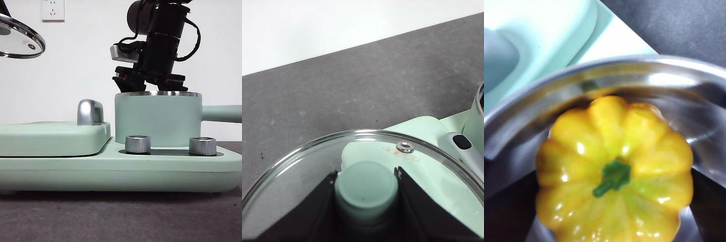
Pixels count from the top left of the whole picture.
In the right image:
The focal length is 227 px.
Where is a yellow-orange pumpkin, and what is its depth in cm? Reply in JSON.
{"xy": [614, 171], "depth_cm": 8.9}
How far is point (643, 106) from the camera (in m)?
0.103
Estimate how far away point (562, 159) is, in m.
0.090
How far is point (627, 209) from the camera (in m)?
0.086
